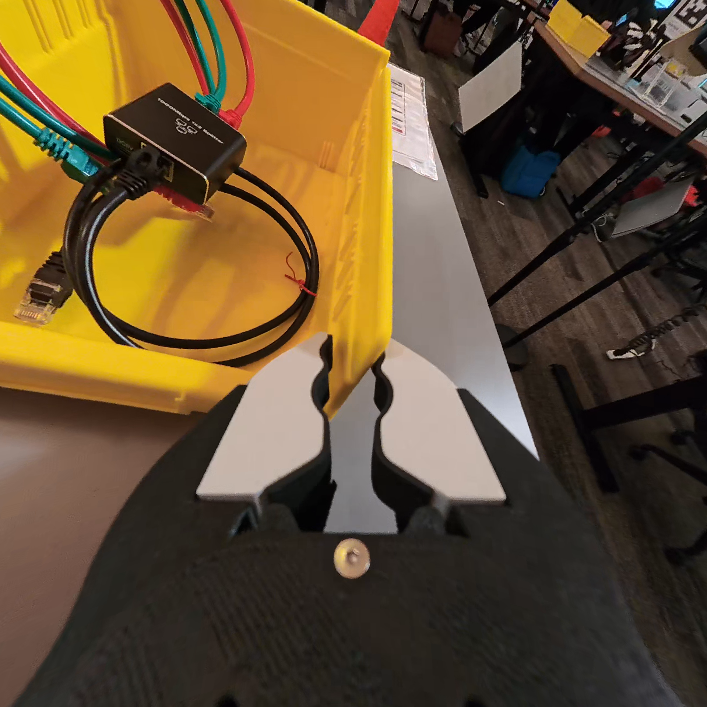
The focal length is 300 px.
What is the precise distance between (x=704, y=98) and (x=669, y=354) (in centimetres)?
204.4

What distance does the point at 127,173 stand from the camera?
0.147m

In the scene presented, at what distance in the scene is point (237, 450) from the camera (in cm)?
7.4

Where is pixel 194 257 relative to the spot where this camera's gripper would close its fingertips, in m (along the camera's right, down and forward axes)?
(-0.111, -0.060, 0.063)

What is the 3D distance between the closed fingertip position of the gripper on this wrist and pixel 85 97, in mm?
262

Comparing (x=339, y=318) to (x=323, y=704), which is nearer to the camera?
(x=323, y=704)

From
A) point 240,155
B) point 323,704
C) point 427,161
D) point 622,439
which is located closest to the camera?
point 323,704

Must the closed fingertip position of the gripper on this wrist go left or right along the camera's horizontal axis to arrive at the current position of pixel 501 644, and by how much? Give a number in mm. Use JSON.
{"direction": "right", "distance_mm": 21}

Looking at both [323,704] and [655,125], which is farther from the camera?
[655,125]

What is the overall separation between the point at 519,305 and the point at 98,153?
1.797 m

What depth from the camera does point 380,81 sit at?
0.229 metres

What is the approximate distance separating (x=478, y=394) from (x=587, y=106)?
239.0 cm

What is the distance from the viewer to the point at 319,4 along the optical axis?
1.374 m

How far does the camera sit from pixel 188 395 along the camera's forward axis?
0.123 m

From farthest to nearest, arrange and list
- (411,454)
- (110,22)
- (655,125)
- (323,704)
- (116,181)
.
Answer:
(655,125), (110,22), (116,181), (411,454), (323,704)

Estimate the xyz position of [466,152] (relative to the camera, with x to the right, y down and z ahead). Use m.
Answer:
(0.856, -1.522, 2.244)

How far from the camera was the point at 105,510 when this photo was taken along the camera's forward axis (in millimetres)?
134

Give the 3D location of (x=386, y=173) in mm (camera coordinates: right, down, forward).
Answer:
(18, -95, 157)

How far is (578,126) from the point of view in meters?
2.078

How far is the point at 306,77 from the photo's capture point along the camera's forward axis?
9.80 inches

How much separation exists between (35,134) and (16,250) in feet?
0.229

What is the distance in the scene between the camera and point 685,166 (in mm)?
1899

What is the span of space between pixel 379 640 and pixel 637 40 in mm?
3057

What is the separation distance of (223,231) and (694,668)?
5.991ft

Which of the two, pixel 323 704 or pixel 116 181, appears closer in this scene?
pixel 323 704

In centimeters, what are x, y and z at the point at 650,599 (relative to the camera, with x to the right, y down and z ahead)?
(104.3, 86.4, 104.1)

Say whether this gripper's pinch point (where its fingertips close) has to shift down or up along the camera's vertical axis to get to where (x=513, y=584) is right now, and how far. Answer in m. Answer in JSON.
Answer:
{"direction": "down", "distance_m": 0.044}
